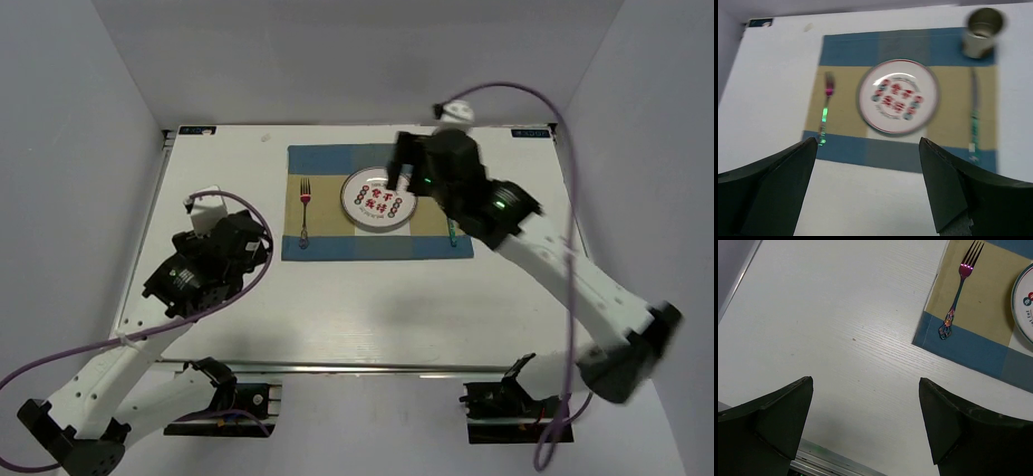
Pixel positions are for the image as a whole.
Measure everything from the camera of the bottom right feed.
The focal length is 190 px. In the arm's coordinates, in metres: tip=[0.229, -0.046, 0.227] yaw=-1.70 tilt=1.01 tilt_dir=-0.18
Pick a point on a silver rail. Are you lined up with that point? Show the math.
Silver rail: at (831, 463)
Spot straight below the gripper: (859, 383)
Offset right in the picture: about -0.051 m
Offset up in the picture: about -0.147 m
Picture right, in the arm's axes = (cos(yaw), sin(yaw)) = (cos(-1.70), sin(-1.70)) = (-0.129, -0.992)
Picture up, in the arm's axes = (-sin(yaw), cos(yaw)) = (0.992, -0.129)
Move = offset right * picture right + offset up * picture up = -0.051 * (-0.129, -0.992) + (-0.147) * (0.992, -0.129) = (-0.139, 0.070) m
New position = tip + move = (0.229, -0.046) + (-0.139, 0.070) = (0.090, 0.024) m
Length of the move = sqrt((-0.139)^2 + 0.070^2) = 0.156 m
Lined up (within 0.02 m)? 0.156 >= 0.02, so no
